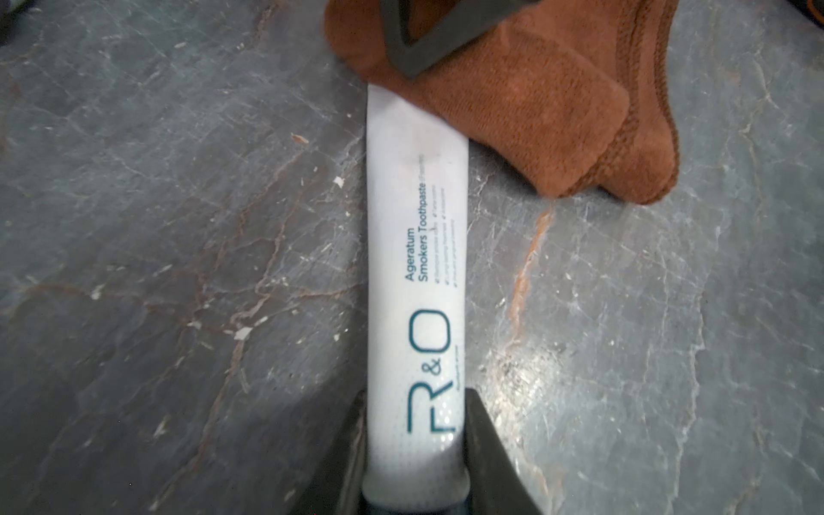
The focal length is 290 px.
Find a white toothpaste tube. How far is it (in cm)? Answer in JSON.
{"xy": [416, 478], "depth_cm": 7.1}
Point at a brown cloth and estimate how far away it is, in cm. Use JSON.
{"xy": [553, 90], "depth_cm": 10.5}
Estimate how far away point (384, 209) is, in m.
0.104
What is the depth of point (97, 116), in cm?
11.1
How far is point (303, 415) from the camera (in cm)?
9.4
